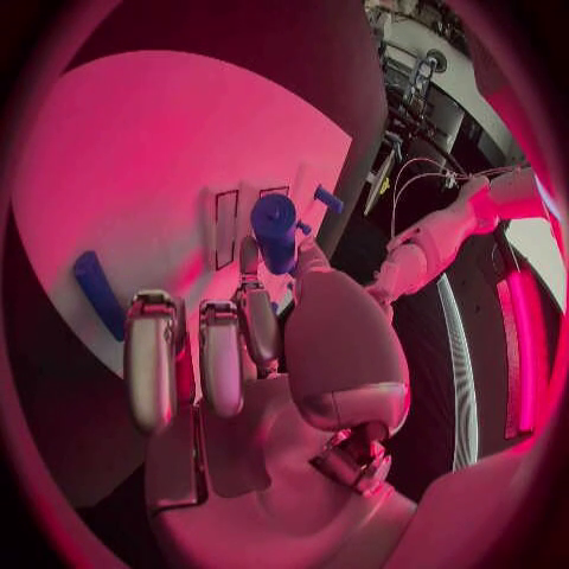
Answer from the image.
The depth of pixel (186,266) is 11.4 centimetres.
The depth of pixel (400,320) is 118.9 centimetres.
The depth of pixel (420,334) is 115.7 centimetres.
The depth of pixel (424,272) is 25.2 centimetres.
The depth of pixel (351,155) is 28.1 centimetres.
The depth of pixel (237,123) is 8.5 centimetres.
